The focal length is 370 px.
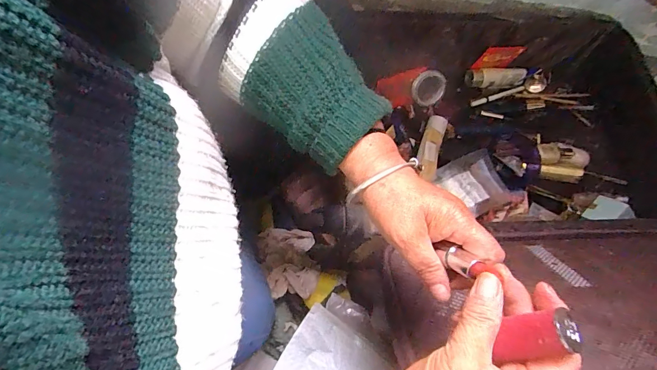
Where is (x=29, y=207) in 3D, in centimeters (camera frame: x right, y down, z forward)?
(-12.2, 0.9, 15.3)

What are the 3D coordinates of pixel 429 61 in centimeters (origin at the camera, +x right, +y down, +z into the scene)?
(19.6, -24.0, 72.8)

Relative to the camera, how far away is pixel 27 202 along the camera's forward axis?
15.3 centimetres

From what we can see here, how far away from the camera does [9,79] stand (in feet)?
0.484

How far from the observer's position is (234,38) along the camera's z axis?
0.294 metres

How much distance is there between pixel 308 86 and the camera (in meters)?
0.289

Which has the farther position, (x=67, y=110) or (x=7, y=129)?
(x=67, y=110)

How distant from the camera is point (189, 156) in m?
0.241

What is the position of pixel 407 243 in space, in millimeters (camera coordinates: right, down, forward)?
(54, 40, 259)

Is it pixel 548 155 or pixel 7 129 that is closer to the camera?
pixel 7 129

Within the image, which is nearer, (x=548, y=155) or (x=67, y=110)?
(x=67, y=110)

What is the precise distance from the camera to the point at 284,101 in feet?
0.982

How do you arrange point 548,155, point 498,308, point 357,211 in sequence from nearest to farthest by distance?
point 498,308
point 357,211
point 548,155

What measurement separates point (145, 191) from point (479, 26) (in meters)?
0.638

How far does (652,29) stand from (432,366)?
76.7 centimetres

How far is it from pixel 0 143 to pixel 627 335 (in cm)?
46.2

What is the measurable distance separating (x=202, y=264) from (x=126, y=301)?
0.061 metres

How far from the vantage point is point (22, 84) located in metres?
0.152

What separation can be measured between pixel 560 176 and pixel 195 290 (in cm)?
68.7

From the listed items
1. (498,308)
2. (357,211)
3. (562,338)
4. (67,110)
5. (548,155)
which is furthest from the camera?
(548,155)

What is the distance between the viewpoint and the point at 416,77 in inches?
29.46

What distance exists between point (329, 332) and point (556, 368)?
0.348 meters

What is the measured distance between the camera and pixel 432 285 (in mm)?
267
